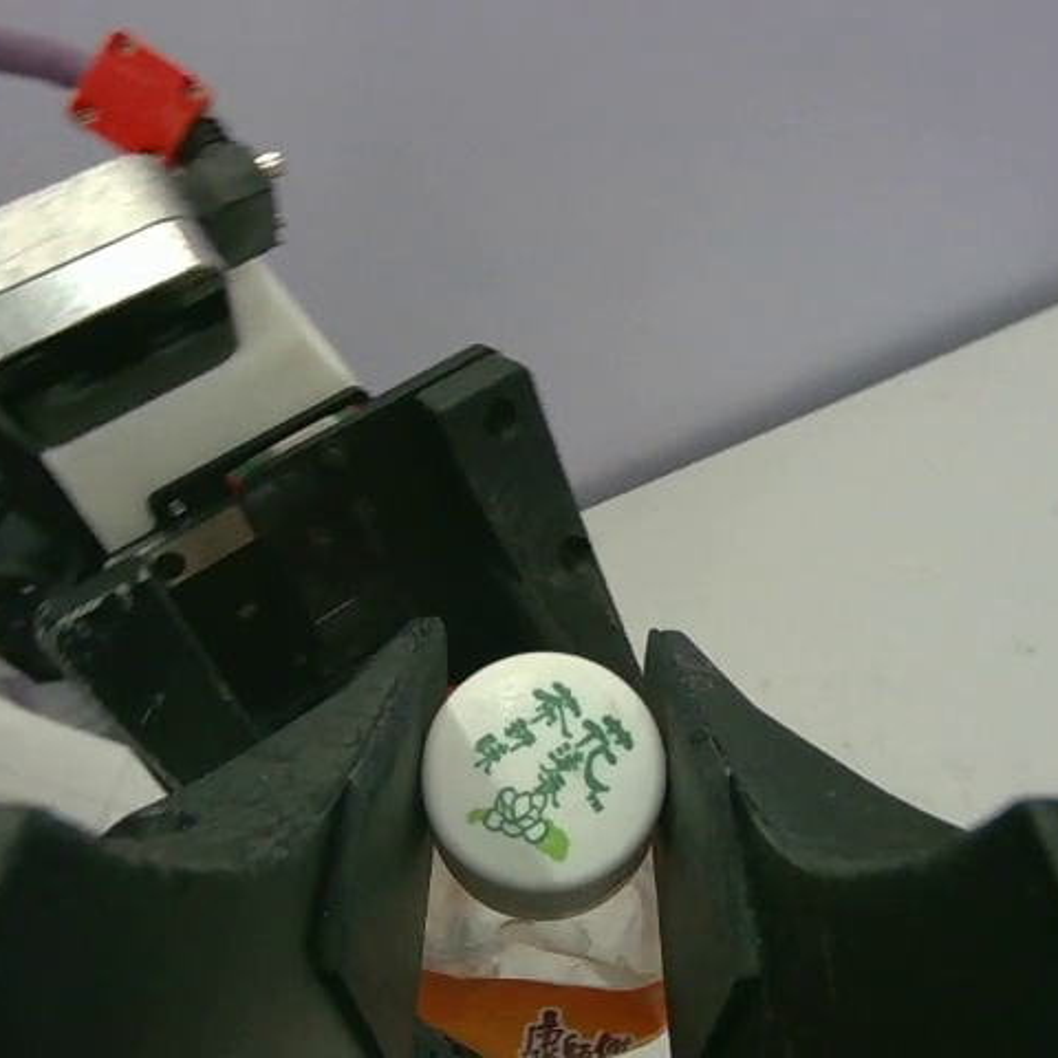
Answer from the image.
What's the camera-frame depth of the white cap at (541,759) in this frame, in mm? 112 mm.
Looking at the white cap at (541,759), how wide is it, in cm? 3 cm.
